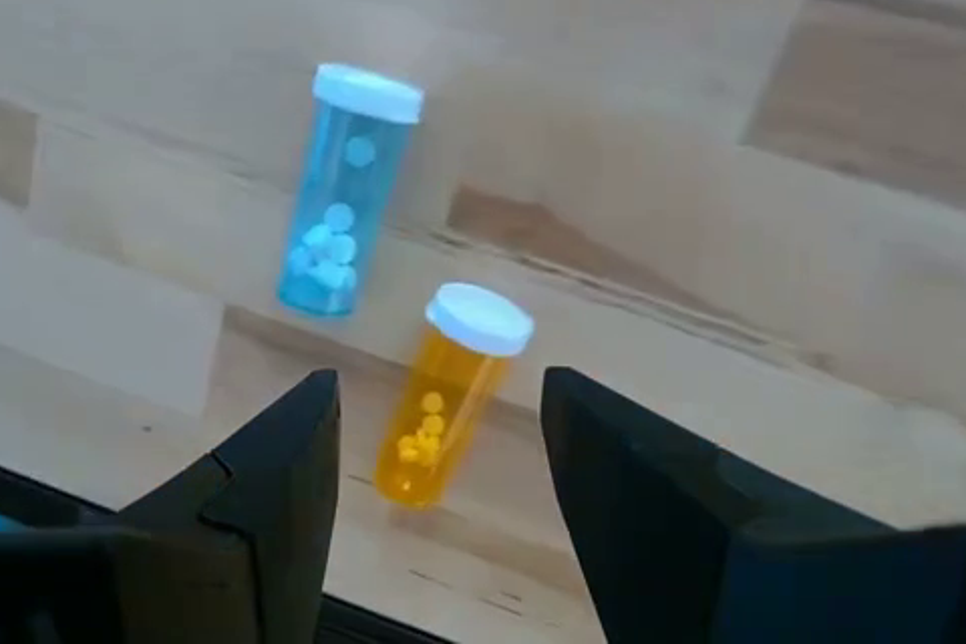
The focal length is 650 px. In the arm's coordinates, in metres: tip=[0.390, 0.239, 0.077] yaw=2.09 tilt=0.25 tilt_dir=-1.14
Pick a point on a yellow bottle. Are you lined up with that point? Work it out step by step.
Yellow bottle: at (481, 329)
Spot straight below the gripper: (497, 258)
Gap right in the image ≈ -0.002 m
Gap up in the image ≈ -0.013 m
Image right, in the arm's axes = (cos(yaw), sin(yaw)) = (cos(2.09), sin(2.09)) = (-0.496, 0.868)
Image up, in the arm's axes = (-sin(yaw), cos(yaw)) = (-0.868, -0.496)
Move = gap right × image right + gap up × image up = -0.002 × (-0.496, 0.868) + (-0.013) × (-0.868, -0.496) = (0.012, 0.005) m
Goal = tip + move = (0.390, 0.239) + (0.012, 0.005) = (0.402, 0.244) m
Distance to move = √(0.012² + 0.005²) = 0.013 m
Lined up (within 0.02 m)? 0.013 < 0.02, so yes
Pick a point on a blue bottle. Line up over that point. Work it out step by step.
Blue bottle: at (369, 103)
Spot straight below the gripper: (497, 258)
Gap right in the image ≈ -0.031 m
Gap up in the image ≈ 0.043 m
Image right, in the arm's axes = (cos(yaw), sin(yaw)) = (cos(2.09), sin(2.09)) = (-0.496, 0.868)
Image up, in the arm's axes = (-sin(yaw), cos(yaw)) = (-0.868, -0.496)
Move = gap right × image right + gap up × image up = -0.031 × (-0.496, 0.868) + 0.043 × (-0.868, -0.496) = (-0.022, -0.048) m
Goal = tip + move = (0.390, 0.239) + (-0.022, -0.048) = (0.368, 0.191) m
Distance to move = √((-0.022)² + (-0.048)²) = 0.053 m
Lined up before moving (within 0.02 m)? 0.053 ≥ 0.02, so no
